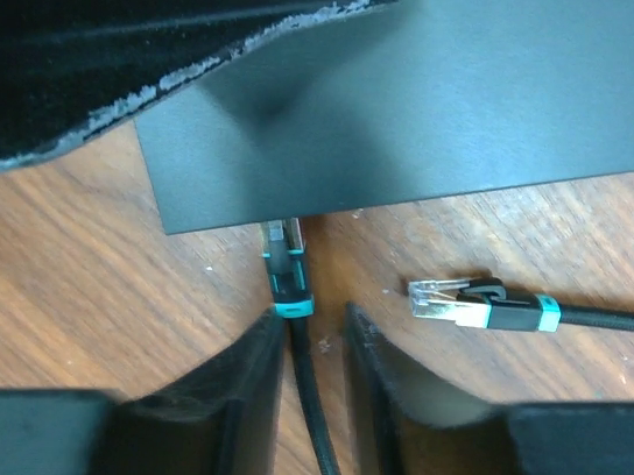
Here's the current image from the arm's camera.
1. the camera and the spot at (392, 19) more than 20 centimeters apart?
No.
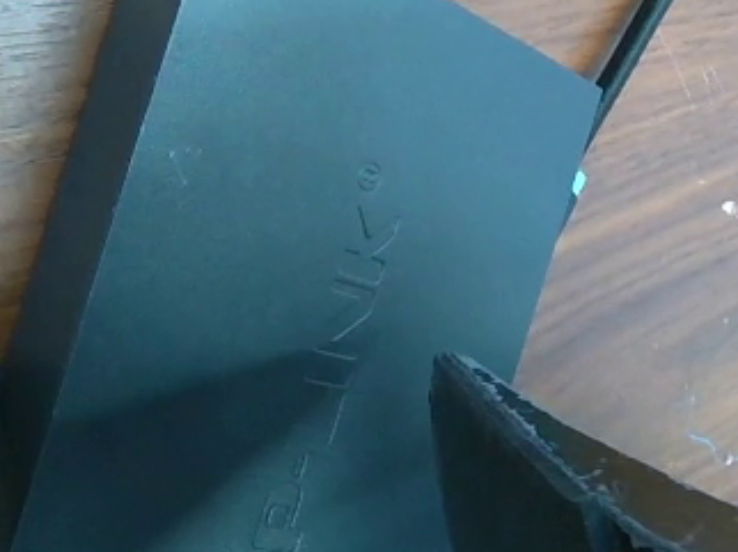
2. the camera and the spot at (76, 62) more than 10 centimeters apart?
Yes.
